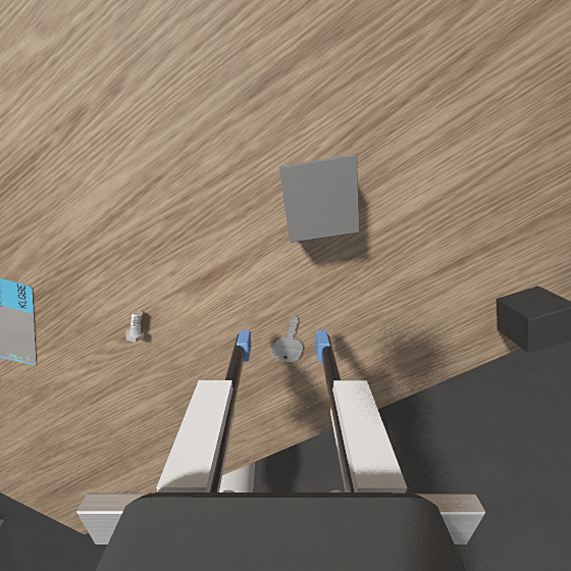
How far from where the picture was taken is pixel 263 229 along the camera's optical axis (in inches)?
7.82

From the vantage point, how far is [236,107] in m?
0.165

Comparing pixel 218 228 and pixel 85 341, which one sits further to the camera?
pixel 85 341

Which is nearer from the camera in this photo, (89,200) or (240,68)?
(240,68)

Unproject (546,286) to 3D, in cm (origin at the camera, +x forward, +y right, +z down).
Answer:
(22.5, 22.0, 0.0)

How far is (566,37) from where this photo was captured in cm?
15.5

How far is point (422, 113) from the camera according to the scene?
0.169 meters

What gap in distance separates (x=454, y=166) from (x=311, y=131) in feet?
0.334

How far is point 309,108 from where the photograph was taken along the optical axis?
16.7 centimetres

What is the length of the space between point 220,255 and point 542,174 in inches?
9.38

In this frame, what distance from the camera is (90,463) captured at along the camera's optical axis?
12.23 inches

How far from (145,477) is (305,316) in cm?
29.6

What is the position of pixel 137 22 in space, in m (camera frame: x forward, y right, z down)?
(0.148, -0.082, -0.146)

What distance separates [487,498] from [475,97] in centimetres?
52.8

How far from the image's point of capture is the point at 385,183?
0.612 feet

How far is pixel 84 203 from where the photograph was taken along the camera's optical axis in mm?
187

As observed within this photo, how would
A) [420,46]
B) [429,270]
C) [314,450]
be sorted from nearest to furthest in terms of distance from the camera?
1. [420,46]
2. [429,270]
3. [314,450]
